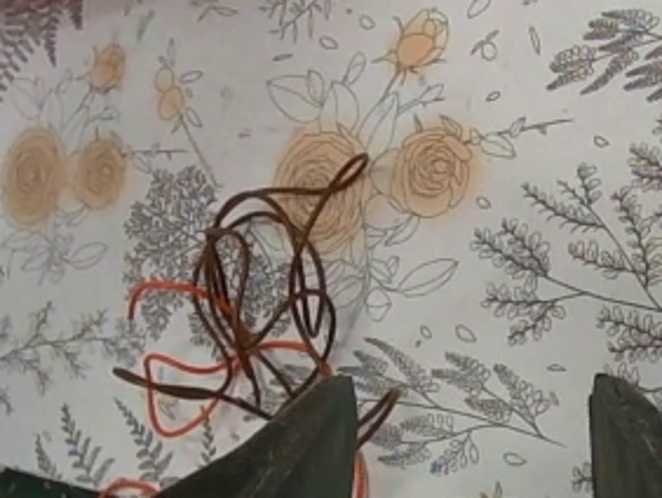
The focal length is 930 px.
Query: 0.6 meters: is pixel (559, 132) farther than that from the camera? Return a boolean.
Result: false
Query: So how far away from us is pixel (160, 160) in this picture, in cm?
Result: Roughly 33.9 centimeters.
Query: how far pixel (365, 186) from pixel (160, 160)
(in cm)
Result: Just about 9.1 centimeters.
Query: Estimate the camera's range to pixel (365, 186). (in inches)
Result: Roughly 11.1 inches.
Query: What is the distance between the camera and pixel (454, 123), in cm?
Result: Around 26.3 centimeters.
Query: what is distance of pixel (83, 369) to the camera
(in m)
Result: That's 0.355 meters.
